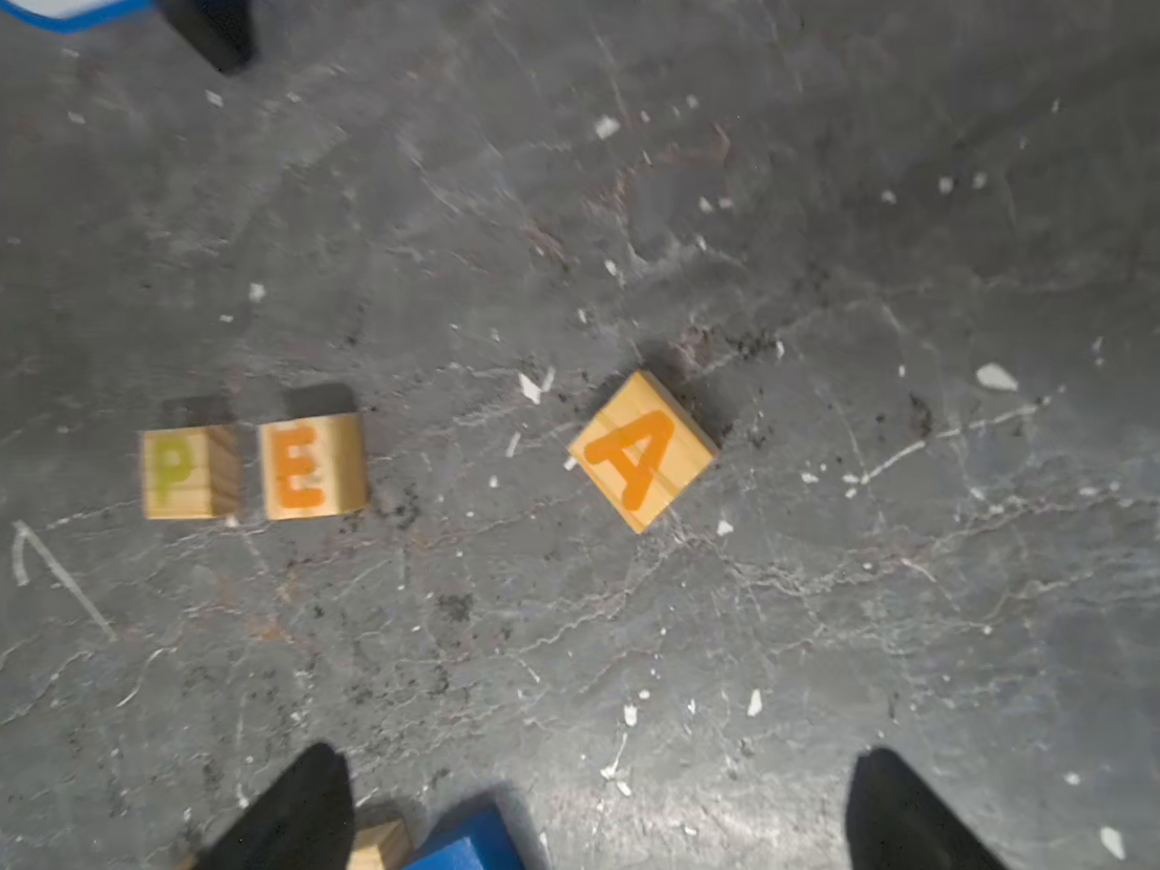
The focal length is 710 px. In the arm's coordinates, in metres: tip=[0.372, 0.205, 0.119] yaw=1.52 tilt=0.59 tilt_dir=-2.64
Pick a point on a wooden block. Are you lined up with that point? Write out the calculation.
Wooden block: at (642, 450)
Where the gripper would land: (742, 585)
Error right in the picture ≈ -0.025 m
Error up in the picture ≈ 0.035 m
Picture right, in the arm's axes = (cos(yaw), sin(yaw)) = (cos(1.52), sin(1.52)) = (0.051, 0.999)
Picture up, in the arm's axes = (-sin(yaw), cos(yaw)) = (-0.999, 0.051)
Move = error right × picture right + error up × picture up = -0.025 × (0.051, 0.999) + 0.035 × (-0.999, 0.051) = (-0.036, -0.023) m
Goal = tip + move = (0.372, 0.205) + (-0.036, -0.023) = (0.336, 0.182) m
Distance to move = √((-0.036)² + (-0.023)²) = 0.043 m
Lined up (within 0.02 m)? 0.043 ≥ 0.02, so no
